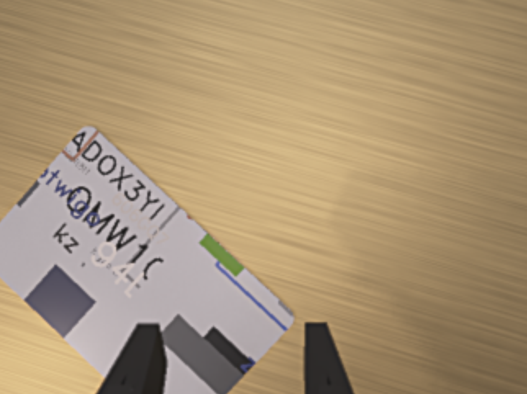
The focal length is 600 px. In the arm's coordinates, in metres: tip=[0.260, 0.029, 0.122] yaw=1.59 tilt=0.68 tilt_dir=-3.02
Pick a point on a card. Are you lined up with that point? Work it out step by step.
Card: at (130, 270)
Spot straight below the gripper: (265, 291)
Error right in the picture ~ -0.041 m
Error up in the picture ~ 0.006 m
Picture right, in the arm's axes = (cos(yaw), sin(yaw)) = (cos(1.59), sin(1.59)) = (-0.019, 1.000)
Picture up, in the arm's axes = (-sin(yaw), cos(yaw)) = (-1.000, -0.019)
Move = error right * picture right + error up * picture up = -0.041 * (-0.019, 1.000) + 0.006 * (-1.000, -0.019) = (-0.005, -0.041) m
Goal = tip + move = (0.260, 0.029) + (-0.005, -0.041) = (0.255, -0.012) m
Distance to move = sqrt((-0.005)**2 + (-0.041)**2) = 0.041 m
Lined up (within 0.02 m)? 0.041 >= 0.02, so no
